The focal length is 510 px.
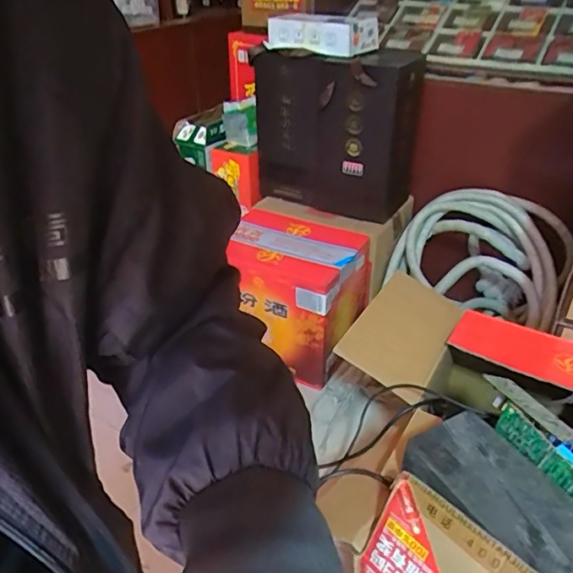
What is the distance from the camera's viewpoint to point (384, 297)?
89.7 cm

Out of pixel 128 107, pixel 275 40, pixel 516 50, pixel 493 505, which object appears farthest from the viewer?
pixel 275 40

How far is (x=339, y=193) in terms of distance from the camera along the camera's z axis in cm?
123.7

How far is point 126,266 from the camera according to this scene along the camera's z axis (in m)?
0.259

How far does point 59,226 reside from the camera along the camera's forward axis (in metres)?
0.224

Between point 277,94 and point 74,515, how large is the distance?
105.4 cm

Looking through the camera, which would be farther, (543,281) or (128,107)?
(543,281)

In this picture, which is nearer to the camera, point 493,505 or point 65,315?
point 65,315

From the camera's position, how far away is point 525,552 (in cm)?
48.2

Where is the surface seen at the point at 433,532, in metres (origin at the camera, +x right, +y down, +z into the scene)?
(0.151, 0.252, 0.524)

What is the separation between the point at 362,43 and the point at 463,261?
0.576 meters

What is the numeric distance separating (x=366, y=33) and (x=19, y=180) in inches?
40.33

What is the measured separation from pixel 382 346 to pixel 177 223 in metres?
0.561

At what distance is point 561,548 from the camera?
0.479m

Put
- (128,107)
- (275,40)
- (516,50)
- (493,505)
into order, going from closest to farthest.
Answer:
(128,107)
(493,505)
(516,50)
(275,40)

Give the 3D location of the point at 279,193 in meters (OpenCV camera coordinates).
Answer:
(-0.019, -0.239, 1.322)

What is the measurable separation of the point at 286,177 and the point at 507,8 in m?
0.607

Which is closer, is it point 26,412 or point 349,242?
point 26,412

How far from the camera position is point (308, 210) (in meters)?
1.290

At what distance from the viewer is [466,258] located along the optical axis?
4.223 feet

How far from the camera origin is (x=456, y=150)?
125.3cm

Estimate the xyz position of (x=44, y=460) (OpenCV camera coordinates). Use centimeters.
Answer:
(-12.8, 9.2, 27.2)

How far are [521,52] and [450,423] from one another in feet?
2.582
